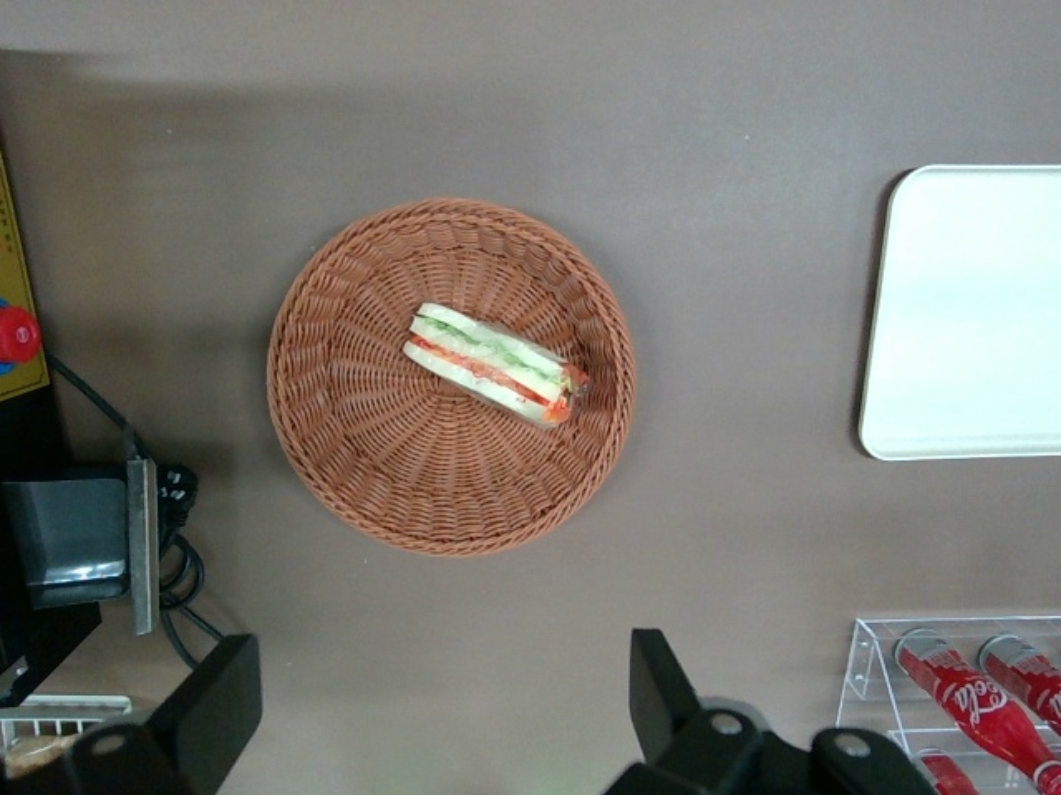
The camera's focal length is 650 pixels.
> which one is shorter in length in real life, the triangular sandwich or the round woven basket at (332, 431)?
The triangular sandwich.
> Which direction, right or left, gets the round woven basket at (332, 431) over to the triangular sandwich?
Right.
